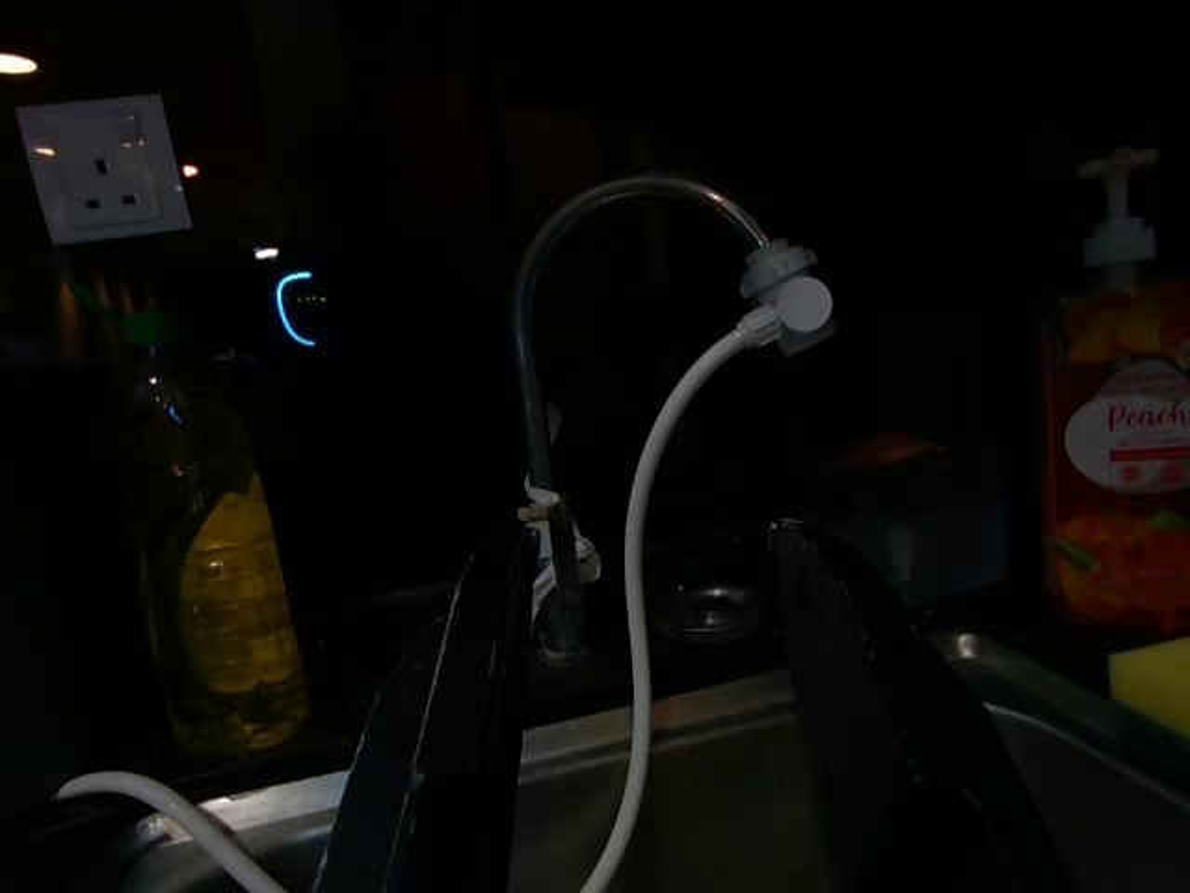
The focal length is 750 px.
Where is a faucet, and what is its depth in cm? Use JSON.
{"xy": [564, 613], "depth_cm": 44.2}
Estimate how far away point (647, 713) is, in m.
0.435
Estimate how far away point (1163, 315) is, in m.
0.411
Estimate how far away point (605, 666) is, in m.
0.477
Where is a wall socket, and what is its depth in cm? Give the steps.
Position in the image: (101, 157)
Edge pixels: (94, 100), (113, 236)
Size in the image = sqrt((113 - 94)^2 + (236 - 100)^2) = 137 px
Actual size ≈ 8.0 cm
Depth = focal length * actual size / size in the image = 750 * 8.0 / 137 = 43.8 cm
